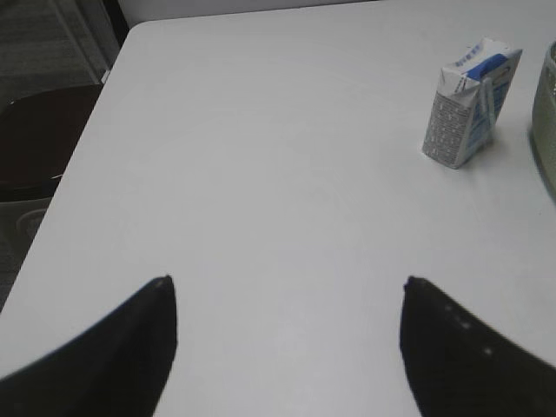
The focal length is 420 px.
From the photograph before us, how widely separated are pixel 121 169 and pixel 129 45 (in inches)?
9.40

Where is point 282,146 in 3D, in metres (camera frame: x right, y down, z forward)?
(0.002, -0.054, 0.455)

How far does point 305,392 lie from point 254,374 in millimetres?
38

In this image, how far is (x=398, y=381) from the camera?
0.984 feet

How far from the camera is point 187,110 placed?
19.78 inches

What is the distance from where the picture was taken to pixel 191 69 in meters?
0.553

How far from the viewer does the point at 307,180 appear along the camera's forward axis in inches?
16.64

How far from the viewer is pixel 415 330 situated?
10.7 centimetres

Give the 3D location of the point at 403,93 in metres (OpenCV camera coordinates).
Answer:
(0.142, -0.119, 0.496)

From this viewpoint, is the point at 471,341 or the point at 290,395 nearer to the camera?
the point at 471,341

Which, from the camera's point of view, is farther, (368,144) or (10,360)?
(368,144)

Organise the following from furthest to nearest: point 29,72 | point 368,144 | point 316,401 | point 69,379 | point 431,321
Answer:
1. point 29,72
2. point 368,144
3. point 316,401
4. point 431,321
5. point 69,379

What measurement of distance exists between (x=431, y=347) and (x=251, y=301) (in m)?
0.258

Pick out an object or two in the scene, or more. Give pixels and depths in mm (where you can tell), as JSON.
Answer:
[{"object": "basket", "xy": [547, 122]}, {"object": "blue-and-white milk carton", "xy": [469, 104], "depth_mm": 356}]

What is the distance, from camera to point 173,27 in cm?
62.0

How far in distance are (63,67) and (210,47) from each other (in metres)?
1.508

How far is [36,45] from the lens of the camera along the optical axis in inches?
75.42

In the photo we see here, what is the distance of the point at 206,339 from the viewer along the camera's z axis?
1.077ft
